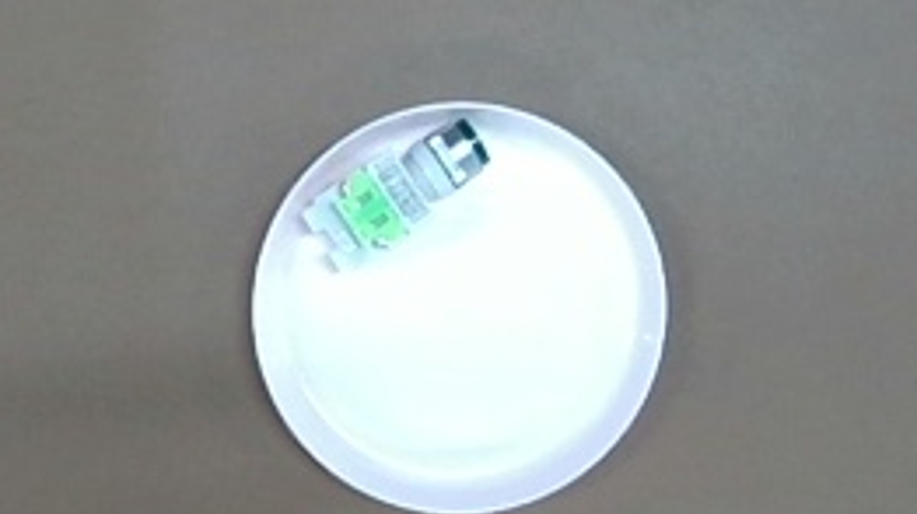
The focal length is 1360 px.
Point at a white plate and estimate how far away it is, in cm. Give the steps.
Pixel: (460, 372)
Opposite edges: (315, 164), (604, 453)
Size in pixels = √((604 - 315)² + (453 - 164)²) = 409 px
True size ≈ 18.5 cm
Distance = focal length × true size / size in pixels = 1360 × 18.5 / 409 = 61.5 cm
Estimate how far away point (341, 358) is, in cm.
62.4
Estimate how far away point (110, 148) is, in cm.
61.5
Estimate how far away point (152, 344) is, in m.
0.626
